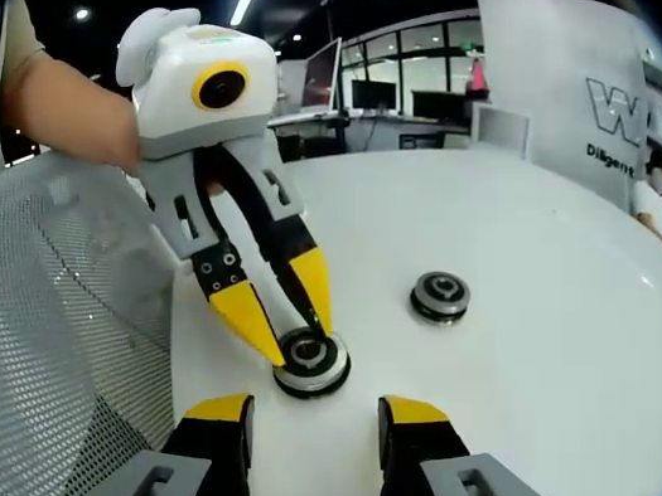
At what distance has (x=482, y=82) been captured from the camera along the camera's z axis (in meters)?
1.718

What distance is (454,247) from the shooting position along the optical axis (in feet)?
0.852

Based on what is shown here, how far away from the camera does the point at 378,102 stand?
2333mm

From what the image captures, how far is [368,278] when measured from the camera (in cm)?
21.8

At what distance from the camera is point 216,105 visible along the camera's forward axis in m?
0.106

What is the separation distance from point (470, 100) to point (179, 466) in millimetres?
2666

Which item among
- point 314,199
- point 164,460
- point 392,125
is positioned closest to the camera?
point 164,460

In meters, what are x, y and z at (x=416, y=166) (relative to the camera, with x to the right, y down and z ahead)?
(0.191, -0.182, 0.555)

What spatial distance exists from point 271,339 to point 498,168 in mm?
767

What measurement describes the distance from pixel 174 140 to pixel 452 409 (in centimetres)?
20.3

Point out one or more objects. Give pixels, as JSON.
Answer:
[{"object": "black rubber ring", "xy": [344, 373]}]

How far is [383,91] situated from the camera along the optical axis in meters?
2.295

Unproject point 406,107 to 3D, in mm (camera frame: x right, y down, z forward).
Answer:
(1134, -2086, 3449)

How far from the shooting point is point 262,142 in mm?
151

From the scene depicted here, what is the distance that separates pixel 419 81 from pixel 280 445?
4059mm

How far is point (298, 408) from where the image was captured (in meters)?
0.121

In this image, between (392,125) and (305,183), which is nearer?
(305,183)

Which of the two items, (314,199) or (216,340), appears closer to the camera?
(216,340)
